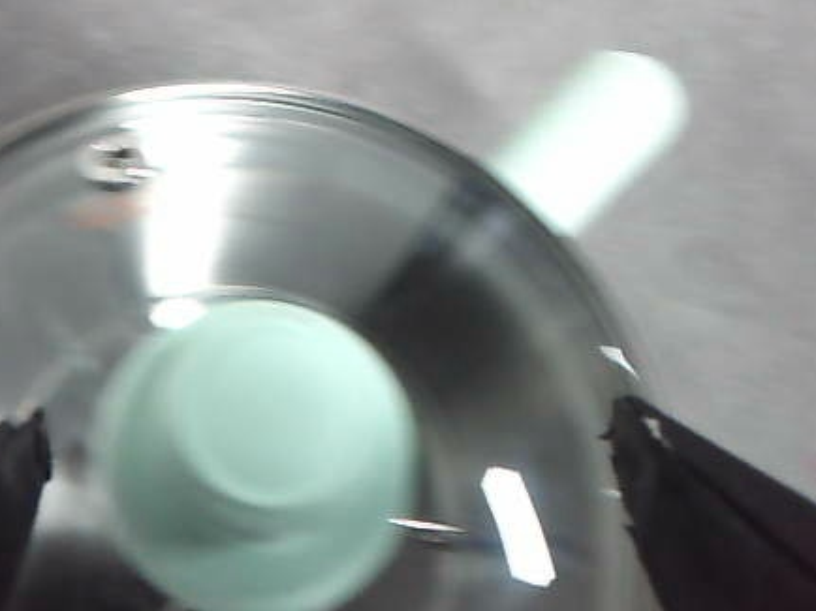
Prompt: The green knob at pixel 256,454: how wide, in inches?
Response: approx. 1.9 in

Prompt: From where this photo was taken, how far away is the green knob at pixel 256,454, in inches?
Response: approx. 4.5 in

